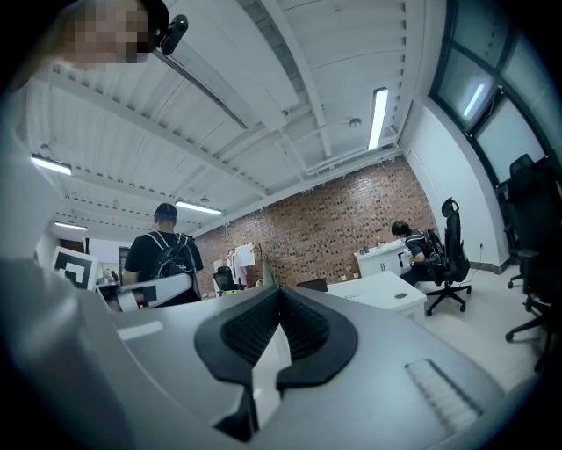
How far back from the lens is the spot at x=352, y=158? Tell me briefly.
I'd say 8.1ft.
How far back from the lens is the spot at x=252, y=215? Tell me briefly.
I'd say 11.4ft.
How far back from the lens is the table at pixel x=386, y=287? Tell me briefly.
I'd say 1.9ft.
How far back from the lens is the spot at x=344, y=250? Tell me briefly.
I'd say 7.8ft.
